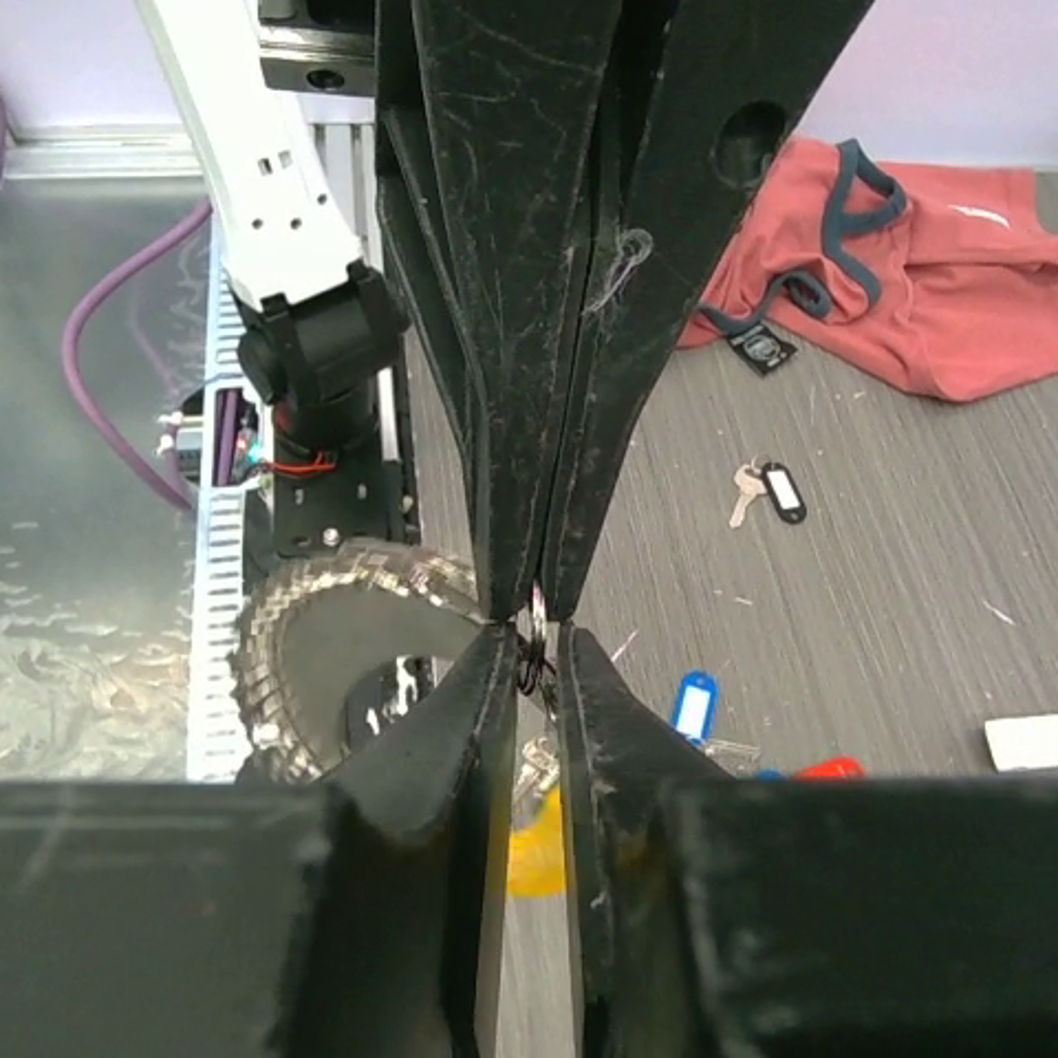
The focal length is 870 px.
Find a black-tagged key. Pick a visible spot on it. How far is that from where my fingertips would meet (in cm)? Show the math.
Where the fingertips would meet: at (535, 642), depth ≈ 14.9 cm
Black-tagged key: at (783, 490), depth ≈ 59.1 cm
Forward = object depth - fingertip depth = 59.1 - 14.9 = 44.2 cm
Right of the fingertips ≈ 16.3 cm
Down from the fingertips ≈ -5.1 cm
Total distance = √(forward² + right² + down²) = √(44.2² + 16.3² + (-5.1)²) = 47.4 cm
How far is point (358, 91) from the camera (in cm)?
13.9
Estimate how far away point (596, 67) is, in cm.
8.6
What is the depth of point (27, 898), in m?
0.03
